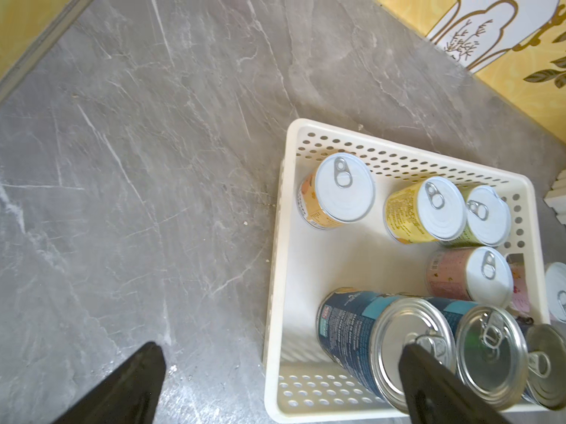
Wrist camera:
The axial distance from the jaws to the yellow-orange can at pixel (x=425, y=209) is 21 centimeters.
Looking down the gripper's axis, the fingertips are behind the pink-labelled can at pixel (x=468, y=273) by 18 centimeters.
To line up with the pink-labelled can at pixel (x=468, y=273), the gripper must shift right.
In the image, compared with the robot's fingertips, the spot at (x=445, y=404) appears lower.
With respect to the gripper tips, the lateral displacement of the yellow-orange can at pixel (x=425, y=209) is 18 centimeters right.
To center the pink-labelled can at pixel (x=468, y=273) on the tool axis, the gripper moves 23 centimeters right and 11 centimeters down.
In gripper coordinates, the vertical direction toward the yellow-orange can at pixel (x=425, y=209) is down.
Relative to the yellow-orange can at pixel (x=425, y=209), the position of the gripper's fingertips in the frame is lower.
